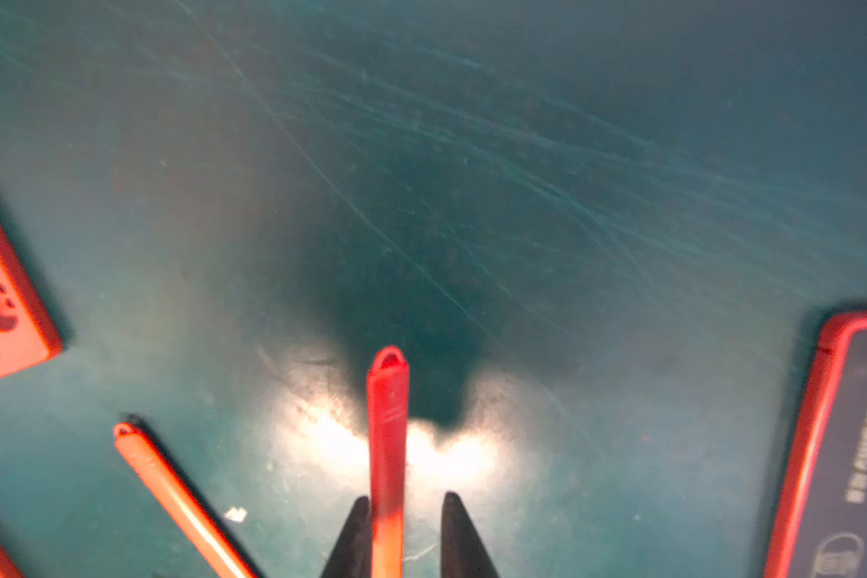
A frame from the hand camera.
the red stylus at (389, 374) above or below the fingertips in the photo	above
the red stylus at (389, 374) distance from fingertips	0.036 metres
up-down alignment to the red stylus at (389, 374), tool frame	0.033 metres up
